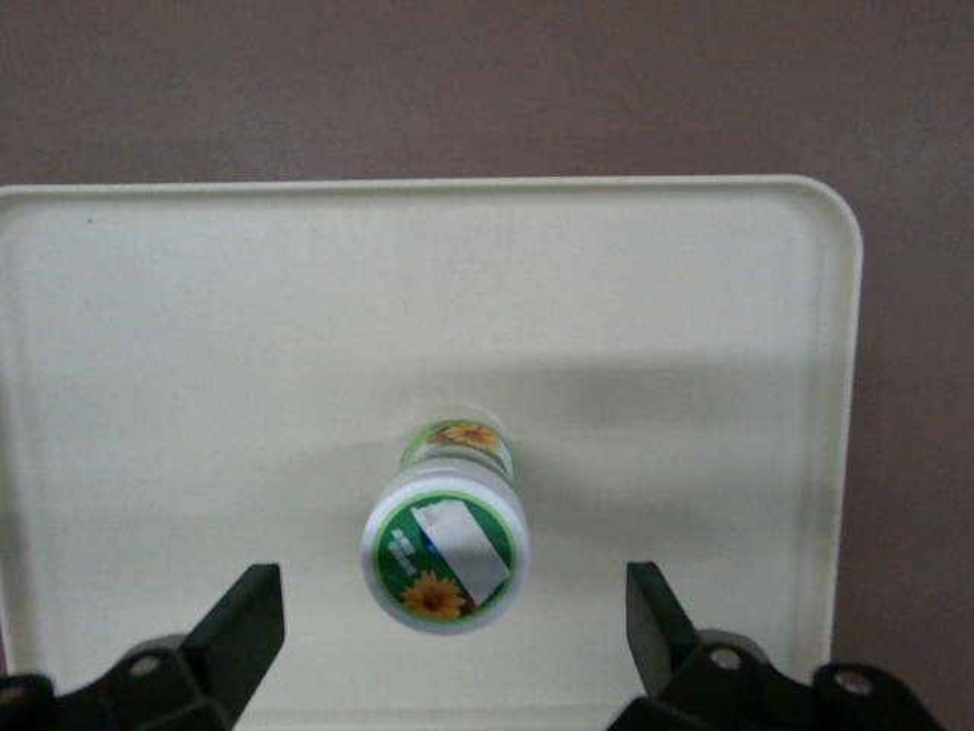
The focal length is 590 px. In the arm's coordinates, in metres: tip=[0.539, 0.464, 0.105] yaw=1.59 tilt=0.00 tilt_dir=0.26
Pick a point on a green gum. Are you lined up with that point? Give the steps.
Green gum: at (449, 545)
Spot straight below the gripper: (463, 524)
Gap right in the picture ≈ -0.004 m
Gap up in the picture ≈ -0.007 m
Picture right, in the arm's axes = (cos(yaw), sin(yaw)) = (cos(1.59), sin(1.59)) = (-0.019, 1.000)
Picture up, in the arm's axes = (-sin(yaw), cos(yaw)) = (-1.000, -0.019)
Move = gap right · picture right + gap up · picture up = -0.004 · (-0.019, 1.000) + (-0.007) · (-1.000, -0.019) = (0.007, -0.004) m
Goal = tip + move = (0.539, 0.464) + (0.007, -0.004) = (0.546, 0.460) m
Distance to move = √(0.007² + (-0.004)²) = 0.008 m
Lined up (within 0.02 m)? 0.008 < 0.02, so yes
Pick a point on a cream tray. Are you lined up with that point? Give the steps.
Cream tray: at (181, 334)
Spot straight below the gripper: (463, 524)
Gap right in the picture ≈ -0.128 m
Gap up in the picture ≈ 0.056 m
Picture right, in the arm's axes = (cos(yaw), sin(yaw)) = (cos(1.59), sin(1.59)) = (-0.019, 1.000)
Picture up, in the arm's axes = (-sin(yaw), cos(yaw)) = (-1.000, -0.019)
Move = gap right · picture right + gap up · picture up = -0.128 · (-0.019, 1.000) + 0.056 · (-1.000, -0.019) = (-0.054, -0.129) m
Goal = tip + move = (0.539, 0.464) + (-0.054, -0.129) = (0.485, 0.335) m
Distance to move = √((-0.054)² + (-0.129)²) = 0.140 m
Lined up (within 0.02 m)? 0.140 ≥ 0.02, so no
